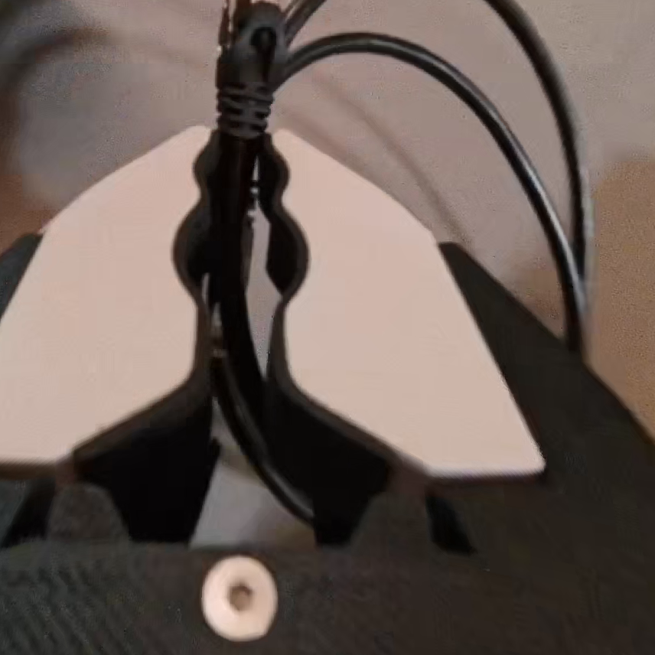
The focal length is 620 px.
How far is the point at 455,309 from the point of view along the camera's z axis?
0.089 m

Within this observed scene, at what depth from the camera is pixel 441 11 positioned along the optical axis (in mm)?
274

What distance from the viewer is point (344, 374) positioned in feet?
0.260

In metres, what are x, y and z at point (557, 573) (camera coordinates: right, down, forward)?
(0.020, 0.021, 0.067)

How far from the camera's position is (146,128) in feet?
0.726

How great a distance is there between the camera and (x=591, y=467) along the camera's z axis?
0.075 m

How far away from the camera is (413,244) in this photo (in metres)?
0.098

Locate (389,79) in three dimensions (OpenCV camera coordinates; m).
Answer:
(0.027, -0.109, 0.255)

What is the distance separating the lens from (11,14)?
8.61 inches

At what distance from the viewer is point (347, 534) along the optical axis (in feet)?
0.651

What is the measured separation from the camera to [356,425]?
2.93 inches
